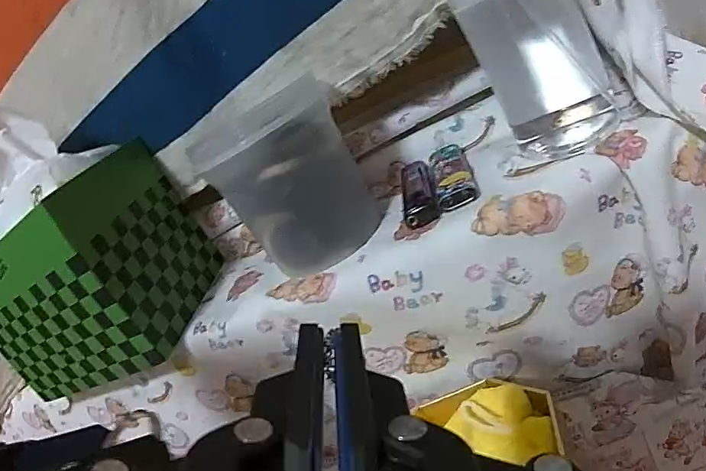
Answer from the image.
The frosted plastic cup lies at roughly 25.8cm from the camera.
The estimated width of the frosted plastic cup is 7.6cm.
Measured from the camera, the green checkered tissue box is 26.7cm away.
